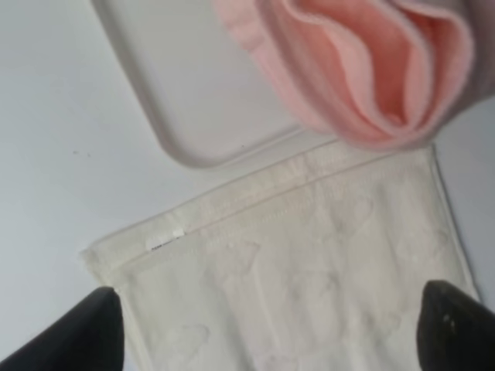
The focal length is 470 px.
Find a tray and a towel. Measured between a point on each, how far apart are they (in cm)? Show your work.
Tray: at (213, 112), depth ≈ 33.6 cm
Towel: at (296, 268), depth ≈ 34.8 cm
Difference across the image ≈ 12.9 cm
Depth difference = 34.8 − 33.6 = 1.2 cm
Distance = √(difference across the image² + depth difference²) = √(12.9² + 1.2²) = 13.0 cm
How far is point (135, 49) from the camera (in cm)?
32.9
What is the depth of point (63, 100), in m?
0.329
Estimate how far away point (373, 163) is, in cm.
34.8
